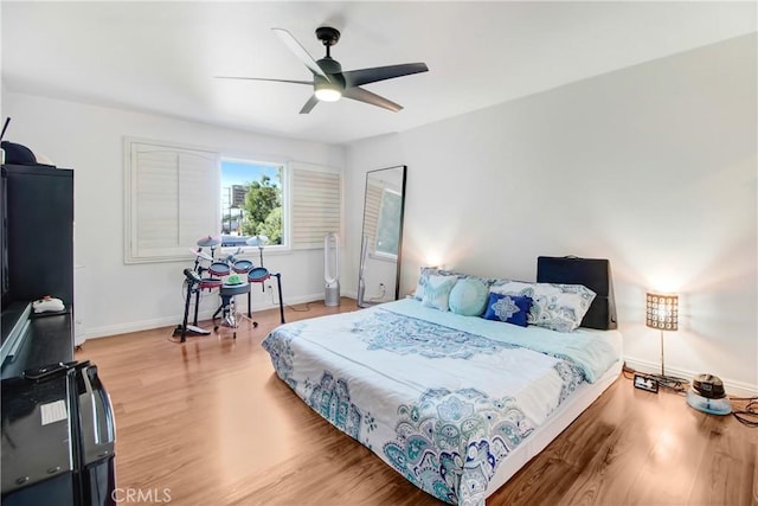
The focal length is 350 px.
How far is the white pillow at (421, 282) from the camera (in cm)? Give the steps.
Edge pixels: (436, 266), (415, 299)
True size ≈ 43.8 cm
Size in the image = √((436 − 415)² + (299 − 266)²) = 39 px
Depth = focal length × true size ÷ size in the image = 350 × 43.8 ÷ 39 = 393.1 cm
